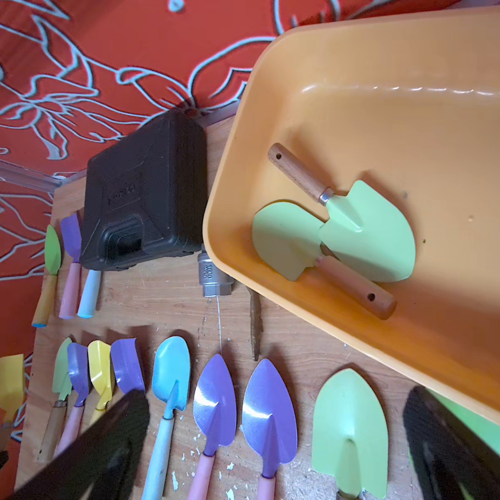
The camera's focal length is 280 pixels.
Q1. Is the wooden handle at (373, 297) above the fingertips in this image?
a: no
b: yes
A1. b

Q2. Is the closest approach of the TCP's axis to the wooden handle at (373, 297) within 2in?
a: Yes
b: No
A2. b

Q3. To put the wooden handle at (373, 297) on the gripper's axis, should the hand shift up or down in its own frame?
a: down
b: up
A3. a

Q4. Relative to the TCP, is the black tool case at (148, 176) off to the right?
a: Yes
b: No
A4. b

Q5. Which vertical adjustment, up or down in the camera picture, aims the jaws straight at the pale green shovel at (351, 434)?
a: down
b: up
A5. a

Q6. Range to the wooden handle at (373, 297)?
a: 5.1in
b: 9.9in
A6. b

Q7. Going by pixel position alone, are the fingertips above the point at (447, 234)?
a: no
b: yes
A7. a

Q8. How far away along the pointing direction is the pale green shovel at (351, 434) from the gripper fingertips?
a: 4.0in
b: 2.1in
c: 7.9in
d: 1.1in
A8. a

